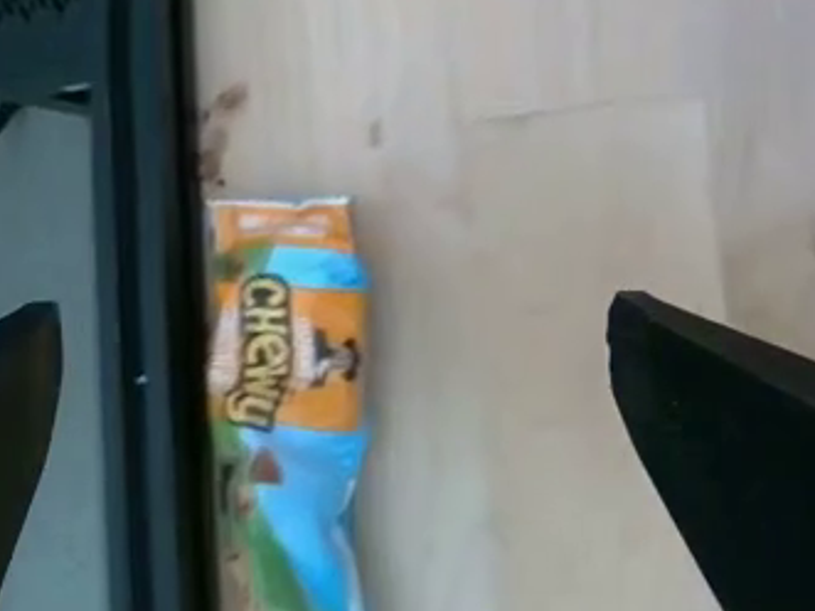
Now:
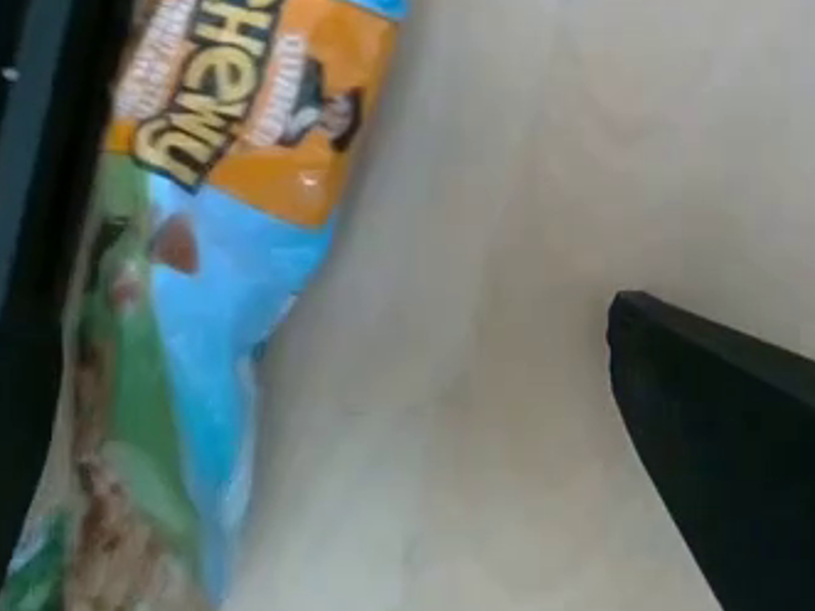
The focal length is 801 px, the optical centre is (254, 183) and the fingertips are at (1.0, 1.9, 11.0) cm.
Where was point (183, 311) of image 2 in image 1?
[282, 509]
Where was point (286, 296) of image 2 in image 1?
[348, 480]
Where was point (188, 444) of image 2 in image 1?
[310, 596]
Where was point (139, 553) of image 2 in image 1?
out of view
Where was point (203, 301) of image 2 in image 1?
[293, 499]
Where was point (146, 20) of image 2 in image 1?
[214, 327]
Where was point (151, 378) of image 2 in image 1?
[273, 557]
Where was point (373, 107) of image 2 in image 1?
[365, 348]
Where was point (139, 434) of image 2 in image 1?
[277, 598]
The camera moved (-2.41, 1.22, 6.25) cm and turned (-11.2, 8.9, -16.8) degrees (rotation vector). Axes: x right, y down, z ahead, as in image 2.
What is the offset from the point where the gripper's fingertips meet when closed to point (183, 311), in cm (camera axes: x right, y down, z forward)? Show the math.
Match in image 1: (282, 509)
Lens distortion: small
With the camera's turn undone = (282, 509) rotated by (11.2, -8.9, 16.8) degrees = (91, 320)
Parallax in x = 91 − 183 = -92 px
Pixels from centre = 91 − 254 = -163 px
Depth = (focal length × move right − pixels from centre × move ahead) ÷ parallax = (801 × (-2.41) − (-163) × 6.25) ÷ (-92) = (-1930.41 − (-1018.75)) ÷ (-92) = -911.66 ÷ (-92) = 9.9 cm
Right of the camera = (x − centre x) × depth ÷ focal length = (183 − 254) × 9.9 ÷ 801 = -0.9 cm
Down from the camera = (y − centre y) × depth ÷ focal length = (311 − 183) × 9.9 ÷ 801 = 1.6 cm
Offset = (right, down, depth) − fingertips = (-0.9, 1.6, 9.9) − (1.0, 1.9, 11.0) = (-1.9, -0.3, -1.1) cm
Between the fingers? yes
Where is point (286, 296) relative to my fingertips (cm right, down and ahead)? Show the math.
Match in image 1: (348, 480)
Lens distortion: small
With the camera's turn undone = (348, 480) rotated by (11.2, -8.9, 16.8) degrees = (160, 310)
Parallax in x = 160 − 286 = -126 px
Pixels from centre = 160 − 254 = -94 px
Depth = (focal length × move right − pixels from centre × move ahead) ÷ parallax = (801 × (-2.41) − (-94) × 6.25) ÷ (-126) = (-1930.41 − (-587.5)) ÷ (-126) = -1342.91 ÷ (-126) = 10.7 cm
Right of the camera = (x − centre x) × depth ÷ focal length = (286 − 254) × 10.7 ÷ 801 = 0.4 cm
Down from the camera = (y − centre y) × depth ÷ focal length = (296 − 183) × 10.7 ÷ 801 = 1.5 cm
Offset = (right, down, depth) − fingertips = (0.4, 1.5, 10.7) − (1.0, 1.9, 11.0) = (-0.6, -0.4, -0.3) cm
Between the fingers? yes
